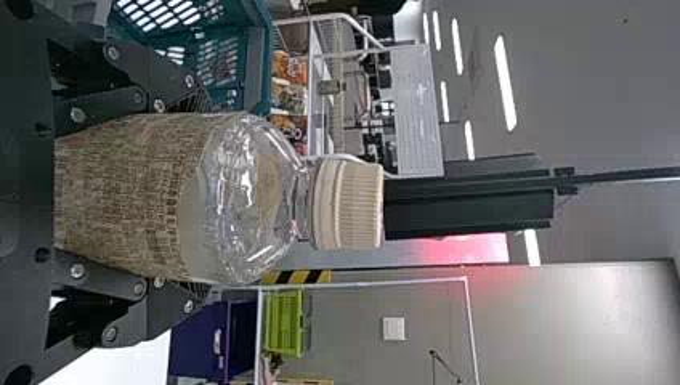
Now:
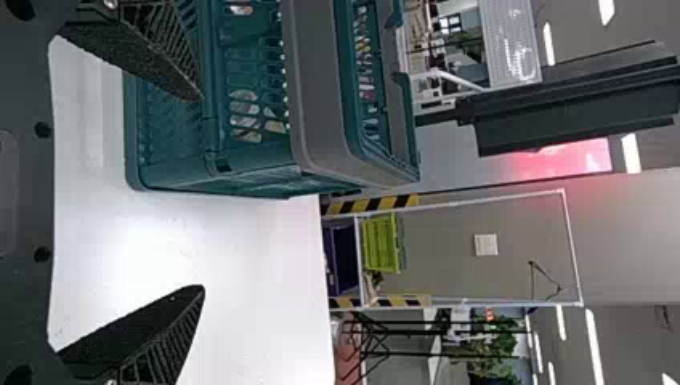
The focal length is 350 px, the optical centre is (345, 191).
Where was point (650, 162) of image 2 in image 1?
[548, 257]
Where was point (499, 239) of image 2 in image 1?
[406, 324]
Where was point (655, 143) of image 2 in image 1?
[552, 239]
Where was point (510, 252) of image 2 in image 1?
[415, 339]
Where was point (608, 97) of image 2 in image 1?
[498, 197]
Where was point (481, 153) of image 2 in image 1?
[389, 236]
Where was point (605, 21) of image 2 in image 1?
[510, 129]
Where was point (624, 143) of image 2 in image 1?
[526, 237]
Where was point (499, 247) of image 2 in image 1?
[406, 332]
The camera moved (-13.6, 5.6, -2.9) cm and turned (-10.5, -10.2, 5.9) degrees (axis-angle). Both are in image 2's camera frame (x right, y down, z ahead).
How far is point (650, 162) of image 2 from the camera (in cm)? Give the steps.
Match in image 1: (548, 257)
Lens distortion: small
Corrected for the turn = (548, 257) rotated by (10.5, 10.2, -5.9) degrees = (642, 169)
Parallax in x = 642 − 650 = -8 px, too small to triangulate
Depth by eye ≈ 284.8 cm
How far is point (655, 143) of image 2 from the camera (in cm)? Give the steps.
Match in image 1: (552, 239)
Lens distortion: small
Corrected for the turn = (552, 239) rotated by (10.5, 10.2, -5.9) degrees = (647, 149)
Parallax in x = 647 − 655 = -8 px, too small to triangulate
Depth by eye ≈ 283.6 cm
